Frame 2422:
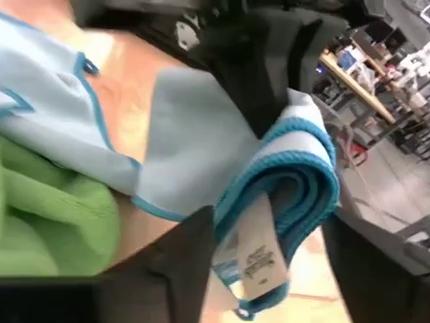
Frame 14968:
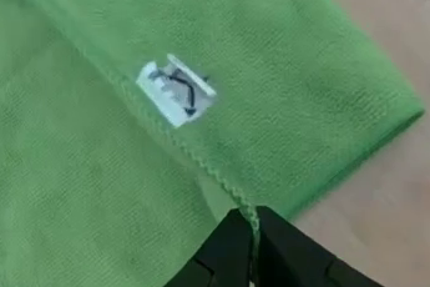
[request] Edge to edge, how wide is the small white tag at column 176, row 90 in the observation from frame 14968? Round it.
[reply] 2 cm
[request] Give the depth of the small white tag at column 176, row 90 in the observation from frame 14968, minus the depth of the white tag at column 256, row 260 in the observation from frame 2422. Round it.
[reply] 9 cm
